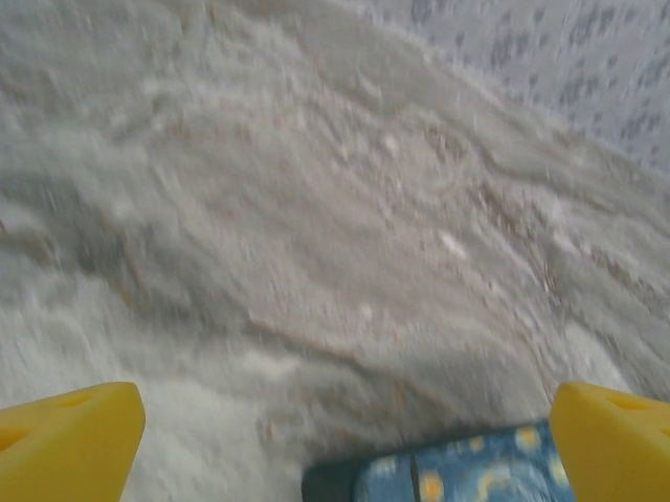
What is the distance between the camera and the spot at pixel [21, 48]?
27.7 centimeters
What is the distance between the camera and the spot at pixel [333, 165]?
34.7 centimeters
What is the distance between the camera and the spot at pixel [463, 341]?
32.6 centimeters
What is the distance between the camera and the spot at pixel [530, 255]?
40.3 centimeters
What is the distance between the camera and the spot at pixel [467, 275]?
35.7 centimeters
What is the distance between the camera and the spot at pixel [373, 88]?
41.2 centimeters
